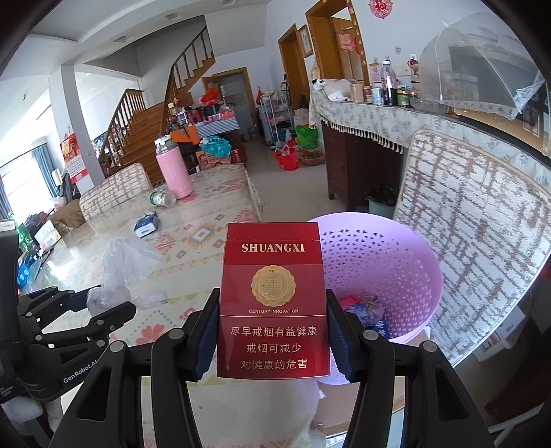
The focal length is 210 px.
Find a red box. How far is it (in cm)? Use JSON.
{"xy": [272, 332], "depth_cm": 9.4}
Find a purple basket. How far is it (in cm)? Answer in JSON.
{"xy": [374, 257], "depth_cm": 32.5}
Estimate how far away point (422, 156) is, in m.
0.368
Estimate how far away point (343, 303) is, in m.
0.382
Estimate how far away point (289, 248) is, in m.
0.115
